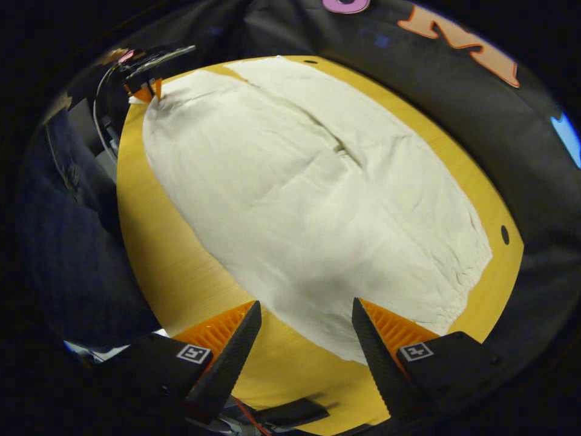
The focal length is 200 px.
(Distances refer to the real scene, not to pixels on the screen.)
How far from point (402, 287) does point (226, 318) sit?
18.0 cm

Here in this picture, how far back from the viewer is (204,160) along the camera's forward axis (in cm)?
26.4

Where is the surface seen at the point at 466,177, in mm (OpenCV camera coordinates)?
(380, -107, 287)

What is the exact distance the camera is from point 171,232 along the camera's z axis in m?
0.223

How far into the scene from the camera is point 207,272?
0.668 feet

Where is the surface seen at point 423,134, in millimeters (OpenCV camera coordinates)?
(284, -212, 315)

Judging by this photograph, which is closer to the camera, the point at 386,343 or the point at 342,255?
the point at 386,343

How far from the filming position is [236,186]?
241 mm

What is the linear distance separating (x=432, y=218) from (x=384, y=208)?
8.0cm

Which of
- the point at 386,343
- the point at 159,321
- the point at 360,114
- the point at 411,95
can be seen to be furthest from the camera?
the point at 411,95

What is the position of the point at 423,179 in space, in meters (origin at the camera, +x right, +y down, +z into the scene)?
(0.203, -0.069, 0.243)

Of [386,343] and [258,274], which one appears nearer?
[386,343]

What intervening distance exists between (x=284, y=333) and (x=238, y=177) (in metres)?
0.221

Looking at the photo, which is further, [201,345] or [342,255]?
[342,255]

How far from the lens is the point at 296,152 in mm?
255

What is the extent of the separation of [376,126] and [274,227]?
0.268 meters

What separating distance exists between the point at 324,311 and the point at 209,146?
1.004ft

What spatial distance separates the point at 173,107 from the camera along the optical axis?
0.357 metres

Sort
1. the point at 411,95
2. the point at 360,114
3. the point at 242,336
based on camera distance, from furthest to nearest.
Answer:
1. the point at 411,95
2. the point at 360,114
3. the point at 242,336

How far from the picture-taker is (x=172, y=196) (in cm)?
24.4

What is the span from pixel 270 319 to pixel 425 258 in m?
0.197

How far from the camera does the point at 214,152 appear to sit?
10.57 inches

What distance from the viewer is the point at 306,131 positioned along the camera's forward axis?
0.273 metres
